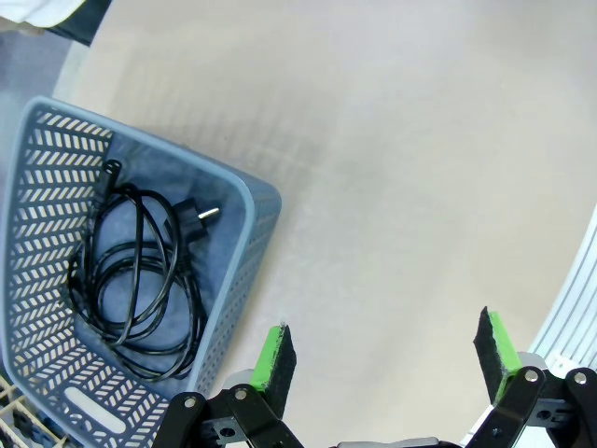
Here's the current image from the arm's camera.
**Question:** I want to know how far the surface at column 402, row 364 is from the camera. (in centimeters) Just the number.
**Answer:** 30.3

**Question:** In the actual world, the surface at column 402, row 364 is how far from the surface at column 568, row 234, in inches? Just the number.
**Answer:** 8.5

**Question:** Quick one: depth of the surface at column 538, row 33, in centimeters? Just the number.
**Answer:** 24.3

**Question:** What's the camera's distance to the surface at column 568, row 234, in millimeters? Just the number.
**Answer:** 264

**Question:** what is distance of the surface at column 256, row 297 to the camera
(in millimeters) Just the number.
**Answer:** 318

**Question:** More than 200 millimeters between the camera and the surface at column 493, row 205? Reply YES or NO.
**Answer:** YES

